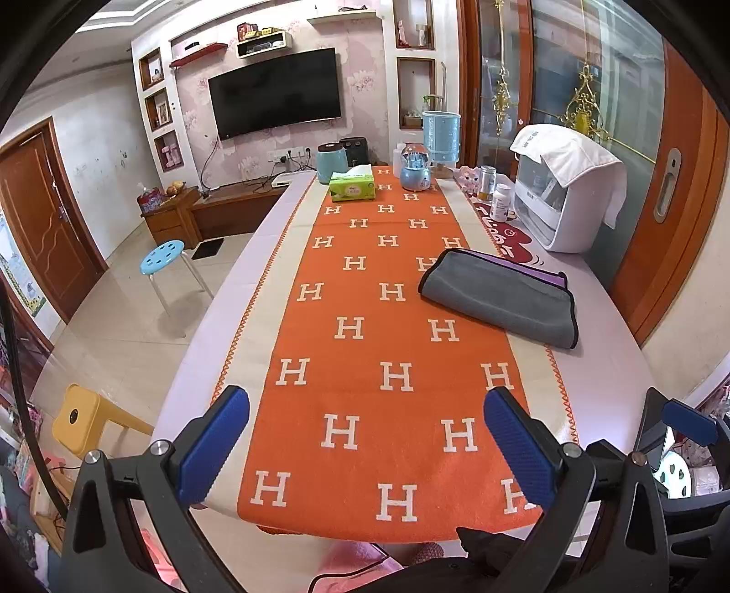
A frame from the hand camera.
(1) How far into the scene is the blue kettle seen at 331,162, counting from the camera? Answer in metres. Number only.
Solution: 0.863
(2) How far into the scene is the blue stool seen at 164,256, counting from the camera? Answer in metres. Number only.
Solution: 1.263
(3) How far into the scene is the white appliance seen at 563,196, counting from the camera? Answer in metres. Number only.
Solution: 0.467
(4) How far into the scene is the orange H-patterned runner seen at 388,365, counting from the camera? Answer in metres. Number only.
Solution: 0.395
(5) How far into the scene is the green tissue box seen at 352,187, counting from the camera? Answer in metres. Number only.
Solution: 0.772
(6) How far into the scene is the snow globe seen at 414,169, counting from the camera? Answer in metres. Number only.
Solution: 0.795
